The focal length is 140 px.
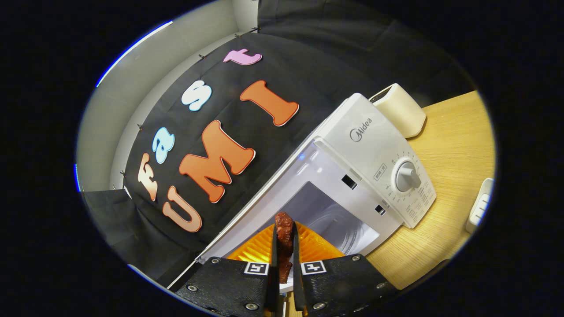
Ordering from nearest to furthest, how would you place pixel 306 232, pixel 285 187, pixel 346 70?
pixel 306 232
pixel 285 187
pixel 346 70

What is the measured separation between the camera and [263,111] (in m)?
0.68

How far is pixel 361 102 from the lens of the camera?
123mm

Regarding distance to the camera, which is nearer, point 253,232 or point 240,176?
point 253,232

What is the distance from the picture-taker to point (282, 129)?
2.204ft

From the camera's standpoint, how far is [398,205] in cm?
12.5

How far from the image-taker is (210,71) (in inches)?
27.68

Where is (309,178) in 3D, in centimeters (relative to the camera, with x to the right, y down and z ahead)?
(3.0, 2.1, 15.3)

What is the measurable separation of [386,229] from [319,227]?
19.5cm

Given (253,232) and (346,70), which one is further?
(346,70)

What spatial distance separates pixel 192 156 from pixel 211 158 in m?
0.12

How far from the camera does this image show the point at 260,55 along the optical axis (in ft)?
2.17

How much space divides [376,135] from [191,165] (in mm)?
789

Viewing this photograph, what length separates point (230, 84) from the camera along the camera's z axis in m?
0.69

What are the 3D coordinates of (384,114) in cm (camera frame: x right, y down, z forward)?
(29.7, -15.7, 31.4)

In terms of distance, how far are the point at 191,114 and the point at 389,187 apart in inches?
37.31

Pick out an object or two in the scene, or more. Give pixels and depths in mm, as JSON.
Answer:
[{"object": "food", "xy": [284, 246], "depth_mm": 96}, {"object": "white microwave", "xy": [374, 149], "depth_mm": 124}]

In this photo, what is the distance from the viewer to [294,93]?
65.9cm
